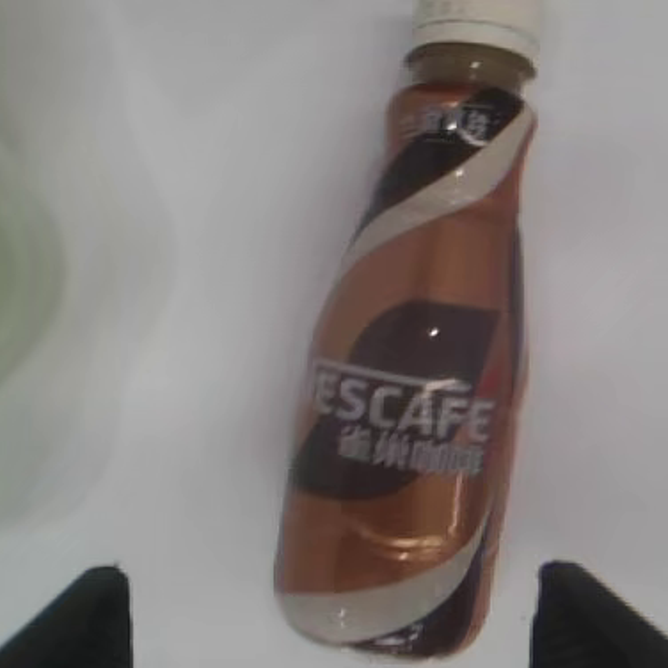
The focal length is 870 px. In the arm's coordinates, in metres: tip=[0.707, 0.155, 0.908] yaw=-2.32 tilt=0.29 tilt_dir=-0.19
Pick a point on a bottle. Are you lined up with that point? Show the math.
Bottle: at (416, 356)
Going straight down, the gripper lands at: (383, 490)
Error right in the image ≈ 0.006 m
Error up in the image ≈ 0.032 m
Image right, in the arm's axes = (cos(yaw), sin(yaw)) = (cos(-2.32), sin(-2.32)) = (-0.681, -0.732)
Image up, in the arm's axes = (-sin(yaw), cos(yaw)) = (0.732, -0.681)
Move = error right × image right + error up × image up = 0.006 × (-0.681, -0.732) + 0.032 × (0.732, -0.681) = (0.019, -0.026) m
Goal = tip + move = (0.707, 0.155) + (0.019, -0.026) = (0.726, 0.129) m
Length of the move = √(0.019² + (-0.026)²) = 0.032 m
Lined up (within 0.02 m)? 0.032 ≥ 0.02, so no
